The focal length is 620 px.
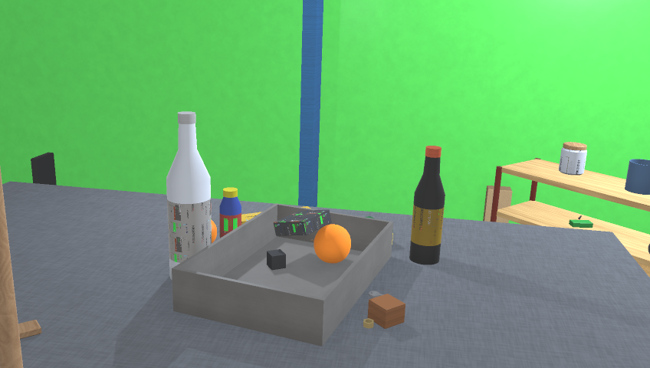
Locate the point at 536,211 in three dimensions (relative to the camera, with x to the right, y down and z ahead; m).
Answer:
(0.772, 0.102, 2.251)

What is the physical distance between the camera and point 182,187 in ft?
3.448

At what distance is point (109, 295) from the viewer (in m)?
1.048

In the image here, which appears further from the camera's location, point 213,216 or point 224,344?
point 213,216

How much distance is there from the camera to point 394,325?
3.216ft

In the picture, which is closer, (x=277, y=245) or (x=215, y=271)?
(x=215, y=271)

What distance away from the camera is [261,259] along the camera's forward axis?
1211 millimetres

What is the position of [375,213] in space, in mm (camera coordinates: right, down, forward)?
(123, 72, 1516)

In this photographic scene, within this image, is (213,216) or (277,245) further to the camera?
(213,216)

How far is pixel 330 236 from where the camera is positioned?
1.167 metres

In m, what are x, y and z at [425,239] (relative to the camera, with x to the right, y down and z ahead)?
(0.195, 0.108, 1.206)

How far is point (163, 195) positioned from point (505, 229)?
2.803 feet

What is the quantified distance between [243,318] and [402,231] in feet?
1.784

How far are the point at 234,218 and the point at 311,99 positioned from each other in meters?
1.754

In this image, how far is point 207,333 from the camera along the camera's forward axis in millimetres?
940

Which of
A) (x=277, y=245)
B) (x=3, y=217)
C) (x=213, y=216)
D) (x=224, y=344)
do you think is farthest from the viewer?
(x=213, y=216)

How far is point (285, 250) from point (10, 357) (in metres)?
0.686

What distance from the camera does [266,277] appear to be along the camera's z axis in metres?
1.133

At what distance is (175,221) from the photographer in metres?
1.072

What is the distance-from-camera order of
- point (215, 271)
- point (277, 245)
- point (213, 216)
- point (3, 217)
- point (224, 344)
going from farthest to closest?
point (213, 216) > point (277, 245) > point (215, 271) > point (224, 344) > point (3, 217)

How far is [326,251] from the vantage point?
3.826 ft

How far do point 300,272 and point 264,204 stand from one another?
42.8 cm

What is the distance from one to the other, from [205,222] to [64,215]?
1.690 feet
